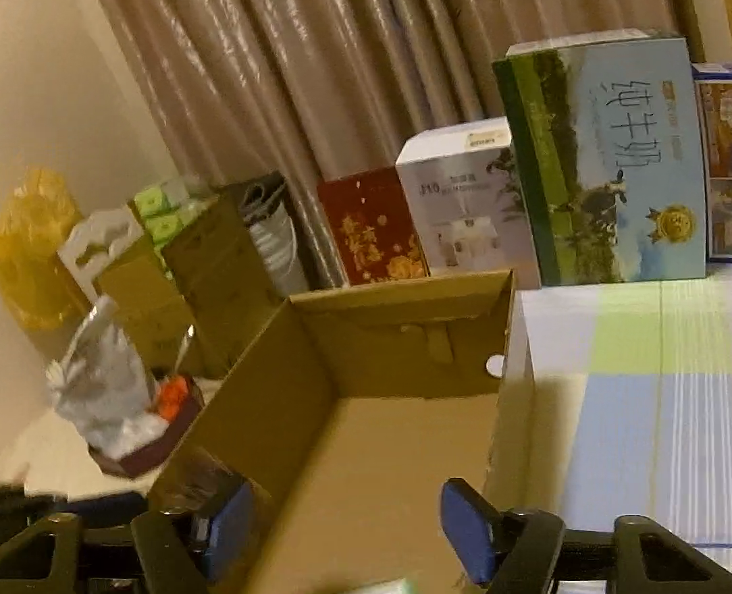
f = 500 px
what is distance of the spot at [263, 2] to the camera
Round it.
1.37 metres.
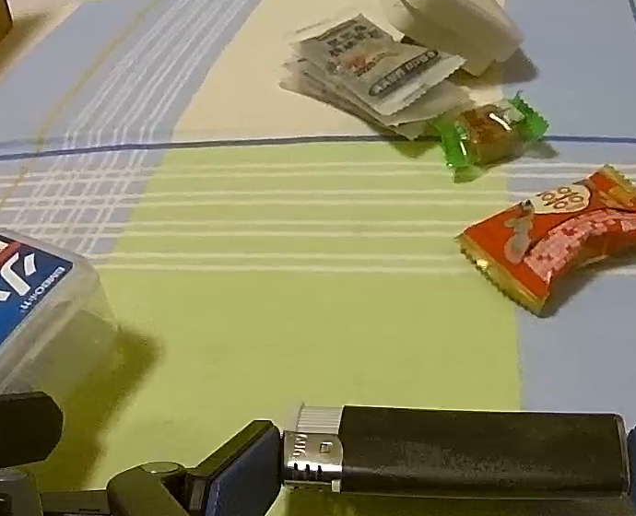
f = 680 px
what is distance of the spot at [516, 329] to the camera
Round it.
0.20 metres.
